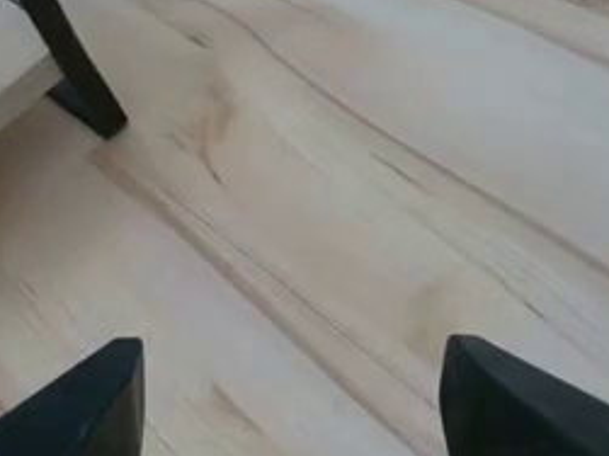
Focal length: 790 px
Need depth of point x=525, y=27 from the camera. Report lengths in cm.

27.7 centimetres

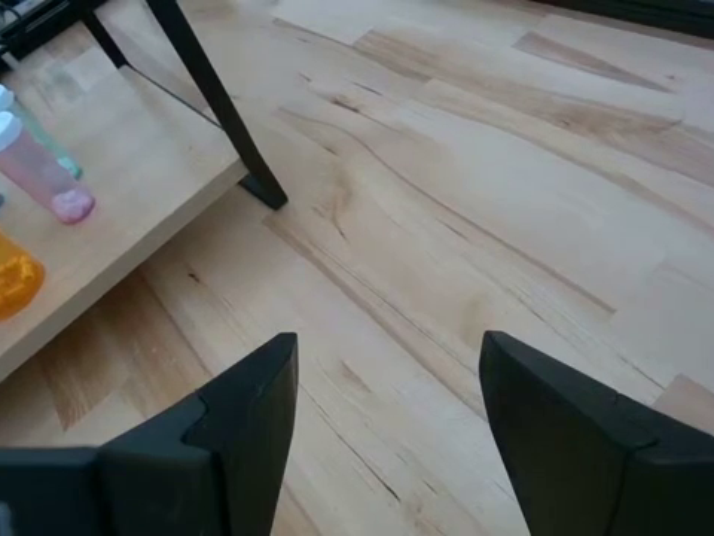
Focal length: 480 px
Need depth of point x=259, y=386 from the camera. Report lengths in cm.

7.8 centimetres

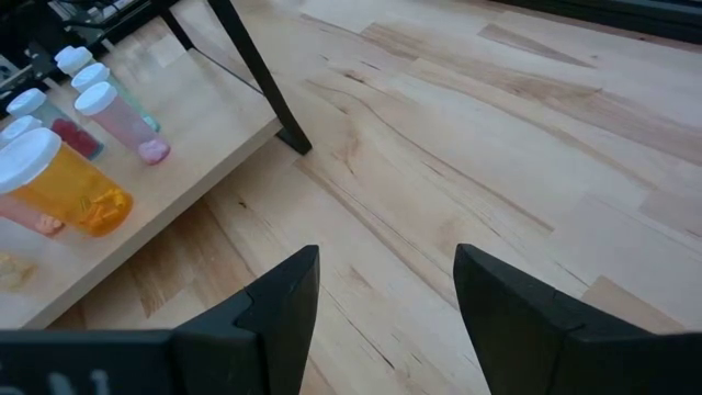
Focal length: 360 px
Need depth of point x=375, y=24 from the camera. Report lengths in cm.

37.8 centimetres

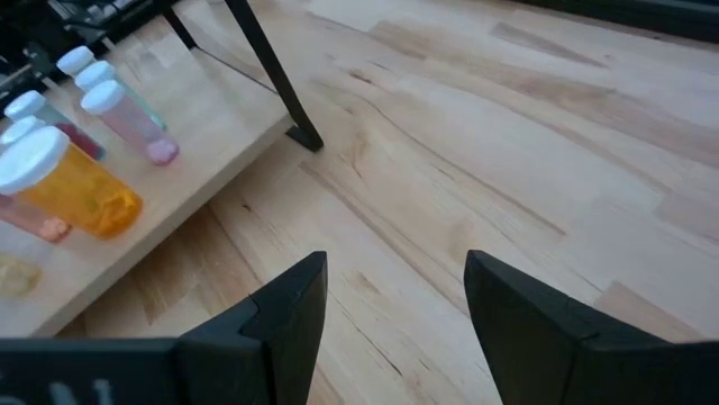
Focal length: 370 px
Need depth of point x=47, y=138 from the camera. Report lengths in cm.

21.1 centimetres

